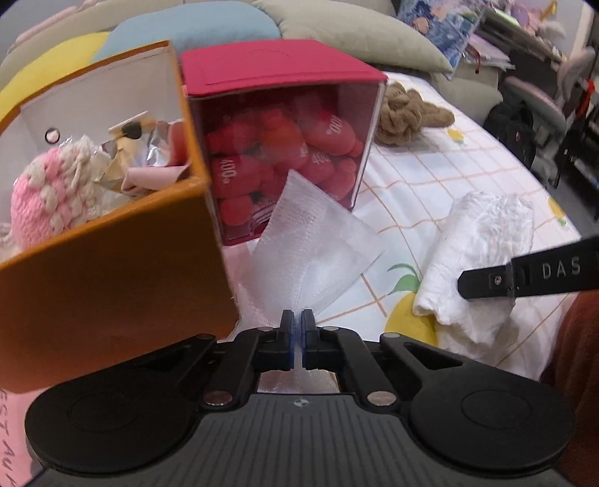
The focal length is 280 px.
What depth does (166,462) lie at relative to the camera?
37 millimetres

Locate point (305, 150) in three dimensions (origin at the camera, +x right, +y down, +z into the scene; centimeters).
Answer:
(0.3, -6.5, 17.1)

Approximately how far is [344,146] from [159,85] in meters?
0.244

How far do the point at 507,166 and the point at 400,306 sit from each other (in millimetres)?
318

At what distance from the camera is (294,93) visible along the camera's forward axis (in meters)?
0.137

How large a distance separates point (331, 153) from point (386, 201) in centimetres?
8.3

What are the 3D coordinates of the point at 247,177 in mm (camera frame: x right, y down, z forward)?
(-34, -47, 168)

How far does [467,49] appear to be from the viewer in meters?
0.587

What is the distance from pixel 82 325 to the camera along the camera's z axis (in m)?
0.091

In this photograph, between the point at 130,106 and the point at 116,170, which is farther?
the point at 130,106

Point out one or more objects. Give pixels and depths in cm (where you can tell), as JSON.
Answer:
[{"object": "translucent bubble-wrap pouch", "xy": [315, 259]}, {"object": "red box", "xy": [277, 71], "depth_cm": 13.1}]

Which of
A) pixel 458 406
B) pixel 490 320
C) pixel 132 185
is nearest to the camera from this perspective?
pixel 458 406

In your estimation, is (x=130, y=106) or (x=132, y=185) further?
(x=130, y=106)

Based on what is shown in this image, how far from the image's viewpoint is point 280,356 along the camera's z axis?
0.095 meters

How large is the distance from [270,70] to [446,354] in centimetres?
15.9

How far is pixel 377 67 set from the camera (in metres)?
0.519

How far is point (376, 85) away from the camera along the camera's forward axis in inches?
5.71

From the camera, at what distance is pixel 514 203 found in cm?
15.7
